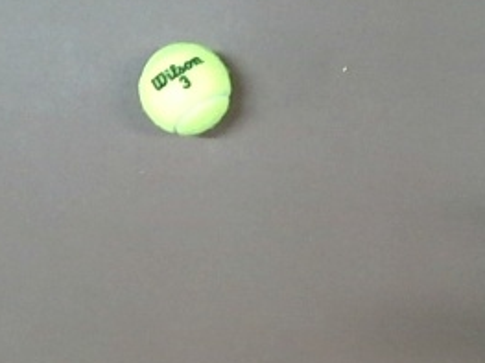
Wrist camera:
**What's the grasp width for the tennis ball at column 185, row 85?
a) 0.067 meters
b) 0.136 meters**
a

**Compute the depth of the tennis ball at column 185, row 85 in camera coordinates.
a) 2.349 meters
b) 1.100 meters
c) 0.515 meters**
c

